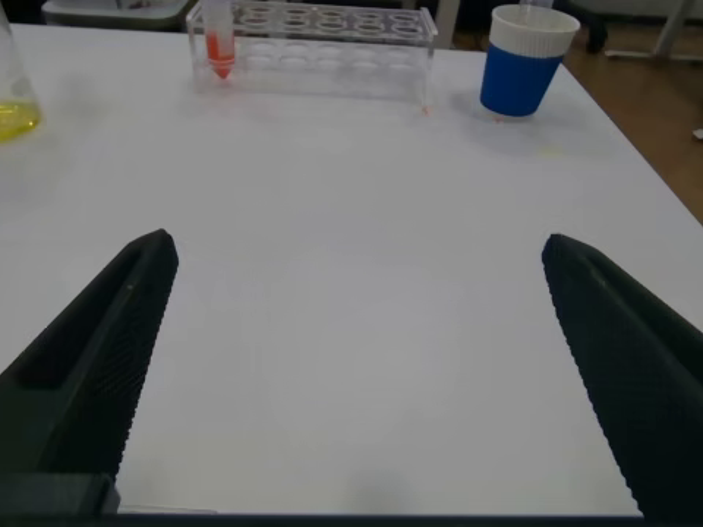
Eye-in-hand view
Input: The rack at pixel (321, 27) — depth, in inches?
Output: about 18.7 inches
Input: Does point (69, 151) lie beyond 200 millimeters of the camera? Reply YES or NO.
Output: YES
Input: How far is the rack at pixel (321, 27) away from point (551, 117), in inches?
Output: about 10.1 inches
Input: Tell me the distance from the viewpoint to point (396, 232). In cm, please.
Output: about 35.4 centimeters
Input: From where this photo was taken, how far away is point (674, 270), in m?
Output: about 0.350 meters
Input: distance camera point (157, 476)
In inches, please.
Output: about 8.4 inches
